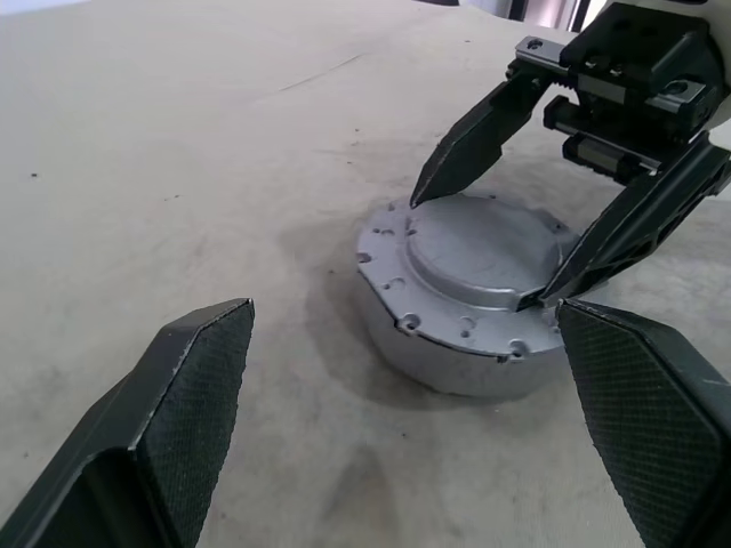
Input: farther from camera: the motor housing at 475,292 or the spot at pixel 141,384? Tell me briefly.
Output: The motor housing at 475,292 is farther.
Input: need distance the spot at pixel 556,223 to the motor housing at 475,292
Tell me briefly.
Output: 62 millimetres or so.
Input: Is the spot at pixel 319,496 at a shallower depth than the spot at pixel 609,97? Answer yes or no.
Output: Yes
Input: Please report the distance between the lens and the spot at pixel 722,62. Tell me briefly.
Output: That's 142 millimetres.
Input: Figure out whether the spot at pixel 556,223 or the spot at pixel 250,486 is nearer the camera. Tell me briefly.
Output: The spot at pixel 250,486 is in front.
